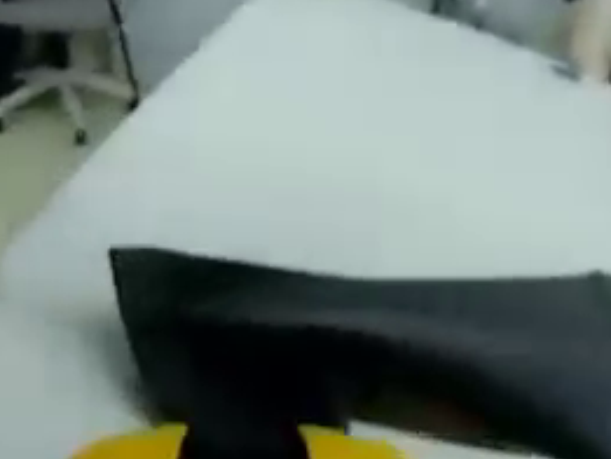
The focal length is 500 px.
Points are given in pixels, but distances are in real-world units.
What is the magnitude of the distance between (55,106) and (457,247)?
6.431ft

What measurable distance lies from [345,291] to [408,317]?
0.03m

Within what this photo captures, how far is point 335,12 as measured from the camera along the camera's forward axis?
2.045 feet

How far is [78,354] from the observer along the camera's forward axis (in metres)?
0.13

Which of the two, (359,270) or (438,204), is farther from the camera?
(438,204)

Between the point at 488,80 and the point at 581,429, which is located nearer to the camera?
the point at 581,429

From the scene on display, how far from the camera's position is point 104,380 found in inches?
5.10

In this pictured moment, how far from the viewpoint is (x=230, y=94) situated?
0.31 metres

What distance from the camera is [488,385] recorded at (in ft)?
0.51

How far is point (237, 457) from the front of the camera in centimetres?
11.7

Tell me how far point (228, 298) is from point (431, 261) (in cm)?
10.4

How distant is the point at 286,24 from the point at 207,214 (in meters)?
0.37

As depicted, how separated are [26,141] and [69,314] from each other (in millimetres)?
1706

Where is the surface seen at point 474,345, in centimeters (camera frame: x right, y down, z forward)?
(5.9, 4.0, 16.4)

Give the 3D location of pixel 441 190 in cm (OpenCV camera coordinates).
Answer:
(7.6, -2.1, 27.2)

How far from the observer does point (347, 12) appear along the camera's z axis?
65.2cm

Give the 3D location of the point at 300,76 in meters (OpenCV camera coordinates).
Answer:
(-0.002, -0.118, 0.373)

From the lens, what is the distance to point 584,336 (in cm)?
19.6

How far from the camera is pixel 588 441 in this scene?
14.9 centimetres

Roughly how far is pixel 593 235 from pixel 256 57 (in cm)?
28.6

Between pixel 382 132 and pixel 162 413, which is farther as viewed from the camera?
pixel 382 132

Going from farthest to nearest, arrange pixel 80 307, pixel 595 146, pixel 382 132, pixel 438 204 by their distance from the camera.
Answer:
pixel 595 146 → pixel 382 132 → pixel 438 204 → pixel 80 307

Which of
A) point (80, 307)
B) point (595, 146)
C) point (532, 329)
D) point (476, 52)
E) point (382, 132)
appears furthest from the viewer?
point (476, 52)
